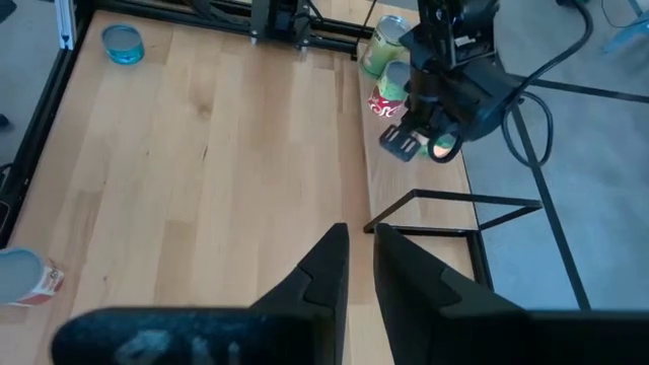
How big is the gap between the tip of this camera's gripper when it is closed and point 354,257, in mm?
458

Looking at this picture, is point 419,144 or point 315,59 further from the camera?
point 315,59

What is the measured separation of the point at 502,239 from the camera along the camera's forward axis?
172.1 cm

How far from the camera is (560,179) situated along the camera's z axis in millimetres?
2021

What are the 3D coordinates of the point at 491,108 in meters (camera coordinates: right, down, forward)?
(0.187, -0.079, 0.363)

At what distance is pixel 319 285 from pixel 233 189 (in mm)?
506

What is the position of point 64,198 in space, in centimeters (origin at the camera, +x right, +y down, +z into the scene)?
(-38.0, 2.6, 47.6)

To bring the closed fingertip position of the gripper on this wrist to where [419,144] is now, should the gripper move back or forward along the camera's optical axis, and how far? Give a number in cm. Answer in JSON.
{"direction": "forward", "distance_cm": 37.3}

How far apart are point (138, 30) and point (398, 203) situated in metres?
0.548

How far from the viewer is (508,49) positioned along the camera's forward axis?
2495 mm

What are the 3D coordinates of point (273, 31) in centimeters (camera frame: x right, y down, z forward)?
(-10.5, -31.0, 68.4)

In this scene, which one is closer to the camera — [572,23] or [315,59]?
[315,59]

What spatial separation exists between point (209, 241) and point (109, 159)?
0.680ft

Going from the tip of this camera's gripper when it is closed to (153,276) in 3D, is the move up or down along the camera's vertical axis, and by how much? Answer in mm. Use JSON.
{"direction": "down", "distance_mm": 118}

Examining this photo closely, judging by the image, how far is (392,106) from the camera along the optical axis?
1.997 ft

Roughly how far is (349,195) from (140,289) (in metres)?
0.356

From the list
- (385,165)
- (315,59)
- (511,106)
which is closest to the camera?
(511,106)

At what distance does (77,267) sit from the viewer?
445 mm

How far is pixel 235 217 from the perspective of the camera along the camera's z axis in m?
0.528

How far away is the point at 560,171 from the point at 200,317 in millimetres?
2518

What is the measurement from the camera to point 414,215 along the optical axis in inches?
22.08

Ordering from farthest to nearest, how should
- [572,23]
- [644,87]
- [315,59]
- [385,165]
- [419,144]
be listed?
[572,23] → [644,87] → [315,59] → [385,165] → [419,144]

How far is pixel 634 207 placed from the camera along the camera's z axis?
2085 millimetres

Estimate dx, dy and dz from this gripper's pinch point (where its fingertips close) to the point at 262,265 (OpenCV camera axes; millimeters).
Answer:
(-106, 113, 399)

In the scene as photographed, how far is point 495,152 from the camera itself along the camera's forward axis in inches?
77.79

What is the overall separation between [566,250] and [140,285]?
2.104 meters

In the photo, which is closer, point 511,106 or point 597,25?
point 511,106
